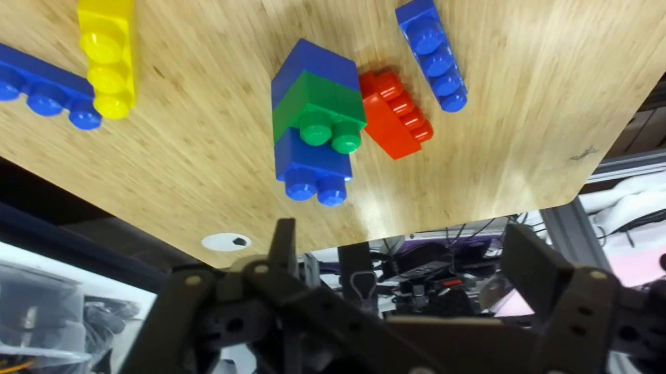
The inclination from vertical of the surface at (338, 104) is 0 degrees.
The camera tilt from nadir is 61 degrees.
